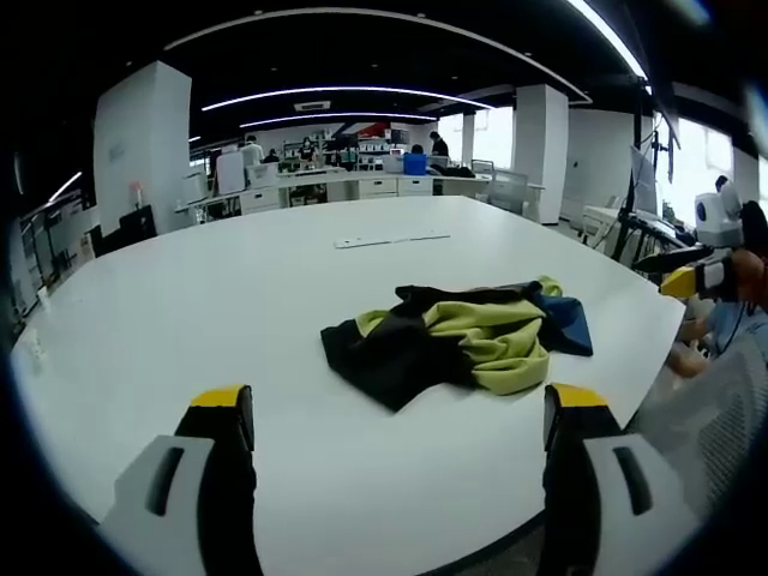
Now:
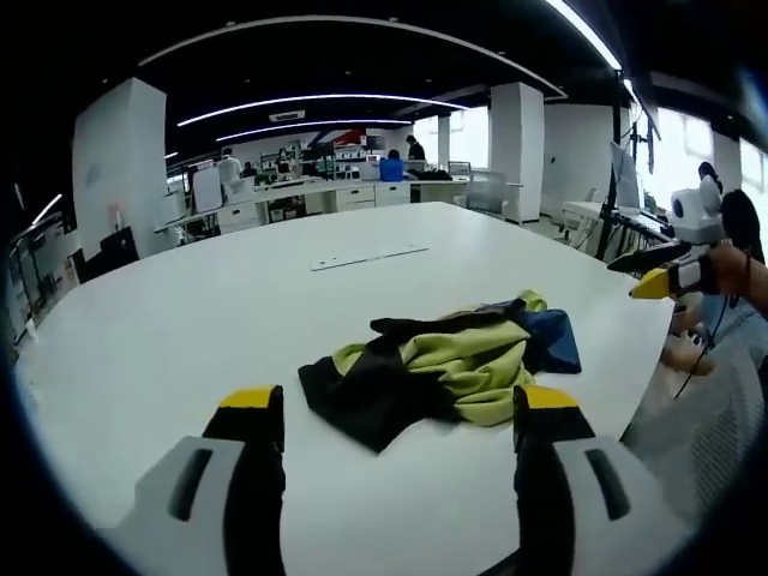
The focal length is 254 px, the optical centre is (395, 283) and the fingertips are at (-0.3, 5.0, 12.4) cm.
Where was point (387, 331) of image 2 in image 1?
[411, 298]
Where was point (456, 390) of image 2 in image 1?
[474, 356]
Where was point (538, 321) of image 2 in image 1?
[553, 304]
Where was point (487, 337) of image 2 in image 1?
[505, 311]
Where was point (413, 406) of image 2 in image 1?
[432, 368]
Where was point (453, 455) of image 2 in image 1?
[468, 419]
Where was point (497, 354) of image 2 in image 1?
[514, 328]
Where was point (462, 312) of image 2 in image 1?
[482, 288]
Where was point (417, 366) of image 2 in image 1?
[438, 330]
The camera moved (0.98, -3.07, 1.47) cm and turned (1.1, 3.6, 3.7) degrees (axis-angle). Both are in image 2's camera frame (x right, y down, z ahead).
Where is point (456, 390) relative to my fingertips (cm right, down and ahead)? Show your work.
Same point in image 1: (474, 356)
Lens distortion: too large to triangulate
Depth by eye ≈ 22.4 cm
Right of the camera ≈ 5.9 cm
Down from the camera ≈ 10.3 cm
From the fingertips = (right, down, depth) - fingertips = (5.9, 10.3, 22.4) - (-0.3, 5.0, 12.4) = (6.2, 5.3, 10.0) cm
Is that point where the fingertips would close? no
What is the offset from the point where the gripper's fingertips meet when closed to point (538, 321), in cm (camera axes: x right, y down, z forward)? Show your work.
Same point in image 1: (553, 304)
Lens distortion: too large to triangulate
Depth by eye ≈ 29.8 cm
Right of the camera ≈ 19.1 cm
Down from the camera ≈ 5.1 cm
From the fingertips = (right, down, depth) - fingertips = (19.1, 5.1, 29.8) - (-0.3, 5.0, 12.4) = (19.4, 0.1, 17.4) cm
Is that point where the fingertips would close? no
